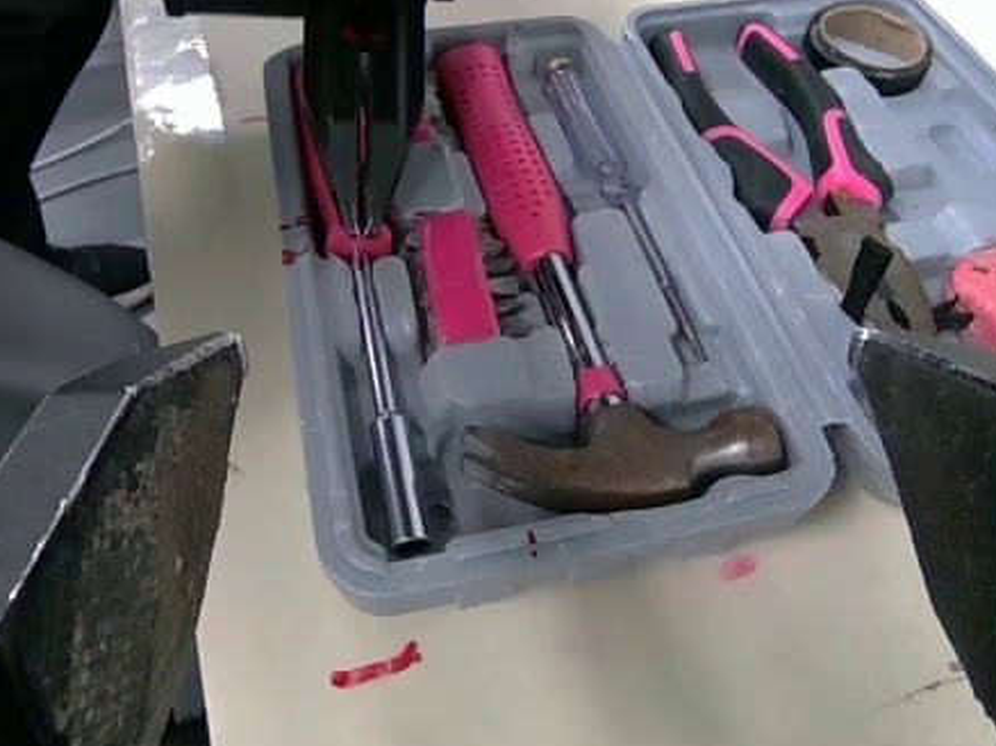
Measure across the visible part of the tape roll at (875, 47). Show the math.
Actual size ≈ 4.2 cm
Opposite edges: (815, 20), (927, 70)
Apparent size = √((927 − 815)² + (70 − 20)²) = 123 px
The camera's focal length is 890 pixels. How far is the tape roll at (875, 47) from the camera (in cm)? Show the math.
Depth = focal length × actual size ÷ apparent size = 890 × 4.2 ÷ 123 = 30.4 cm
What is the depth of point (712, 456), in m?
0.206
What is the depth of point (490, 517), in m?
0.209
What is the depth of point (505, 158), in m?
0.272
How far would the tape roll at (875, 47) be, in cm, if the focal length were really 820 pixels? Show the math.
Depth = focal length × actual size ÷ apparent size = 820 × 4.2 ÷ 123 = 28.0 cm
